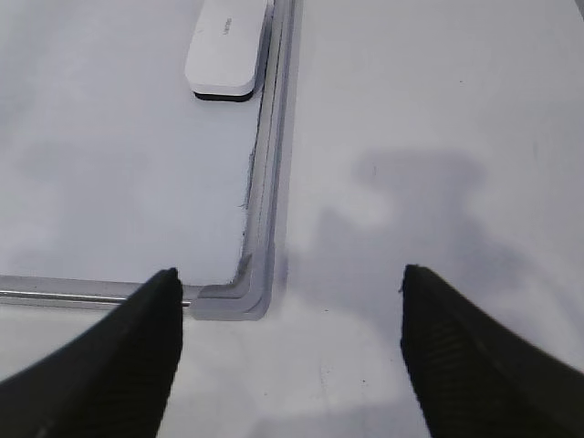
In the gripper frame, the vertical correction needed to align with the white eraser @ (225, 45) is 3.5cm up.
Measured along the approach axis, the fingertips are short of the white eraser @ (225, 45) by 32.9cm.
